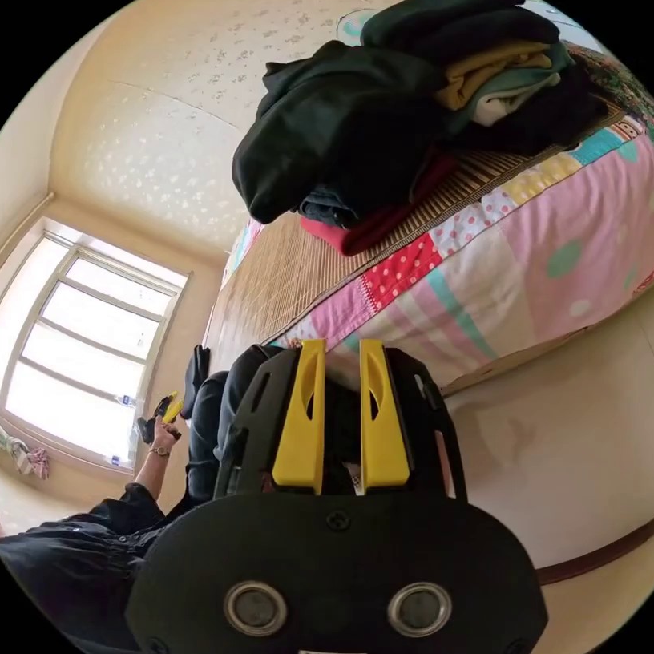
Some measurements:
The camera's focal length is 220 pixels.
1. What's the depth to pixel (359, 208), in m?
0.247m or so.
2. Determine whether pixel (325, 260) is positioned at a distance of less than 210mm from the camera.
No.
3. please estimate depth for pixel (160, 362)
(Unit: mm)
1484mm or so.
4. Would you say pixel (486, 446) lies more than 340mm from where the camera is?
Yes.
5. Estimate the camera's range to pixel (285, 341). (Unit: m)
It's 0.414m away.
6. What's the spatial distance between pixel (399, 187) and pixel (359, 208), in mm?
Around 59mm, point to point.
